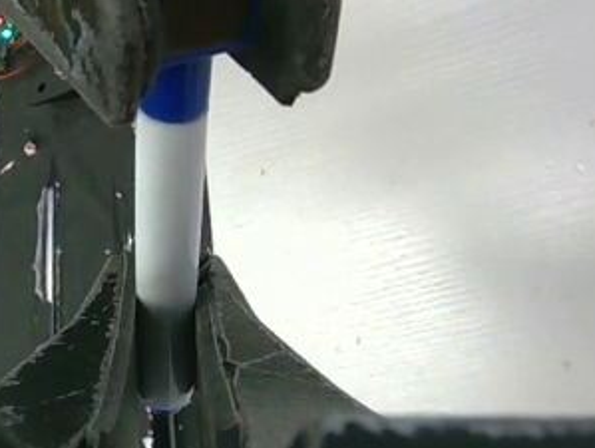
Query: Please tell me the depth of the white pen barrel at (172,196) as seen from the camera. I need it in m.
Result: 0.100 m
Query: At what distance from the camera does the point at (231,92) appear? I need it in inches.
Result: 16.8 in
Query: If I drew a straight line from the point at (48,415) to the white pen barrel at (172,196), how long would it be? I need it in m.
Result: 0.035 m
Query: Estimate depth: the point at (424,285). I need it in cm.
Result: 35.5 cm
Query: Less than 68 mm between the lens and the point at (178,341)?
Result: Nope
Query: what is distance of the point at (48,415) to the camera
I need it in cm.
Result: 7.4 cm
